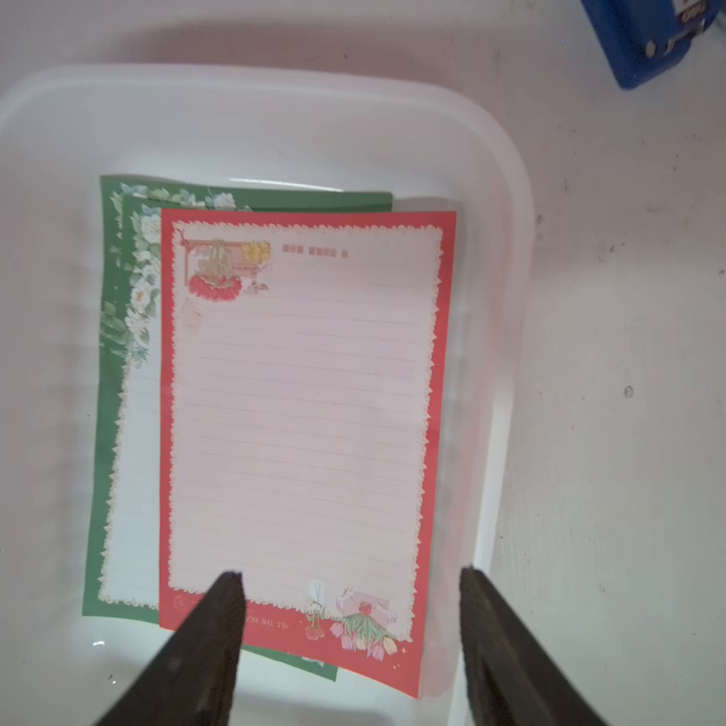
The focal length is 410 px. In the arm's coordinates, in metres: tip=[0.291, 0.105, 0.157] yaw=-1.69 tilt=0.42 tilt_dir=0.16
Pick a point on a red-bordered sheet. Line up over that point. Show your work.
Red-bordered sheet: at (304, 316)
Spot straight below the gripper: (387, 439)
Gap right in the picture ≈ -0.051 m
Gap up in the picture ≈ 0.067 m
Picture right, in the arm's axes = (cos(yaw), sin(yaw)) = (cos(-1.69), sin(-1.69)) = (-0.119, -0.993)
Picture up, in the arm's axes = (-sin(yaw), cos(yaw)) = (0.993, -0.119)
Move = gap right · picture right + gap up · picture up = -0.051 · (-0.119, -0.993) + 0.067 · (0.993, -0.119) = (0.073, 0.043) m
Goal = tip + move = (0.291, 0.105) + (0.073, 0.043) = (0.364, 0.148) m
Distance to move = √(0.073² + 0.043²) = 0.085 m
Lined up to begin with (within 0.02 m)? 0.085 ≥ 0.02, so no
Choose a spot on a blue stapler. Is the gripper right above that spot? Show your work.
Blue stapler: at (647, 31)
Spot straight below the gripper: (387, 439)
Gap right in the picture ≈ 0.121 m
Gap up in the picture ≈ 0.193 m
Picture right, in the arm's axes = (cos(yaw), sin(yaw)) = (cos(-1.69), sin(-1.69)) = (-0.119, -0.993)
Picture up, in the arm's axes = (-sin(yaw), cos(yaw)) = (0.993, -0.119)
Move = gap right · picture right + gap up · picture up = 0.121 · (-0.119, -0.993) + 0.193 · (0.993, -0.119) = (0.177, -0.143) m
Goal = tip + move = (0.291, 0.105) + (0.177, -0.143) = (0.468, -0.038) m
Distance to move = √(0.177² + (-0.143)²) = 0.228 m
Lined up (within 0.02 m)? 0.228 ≥ 0.02, so no
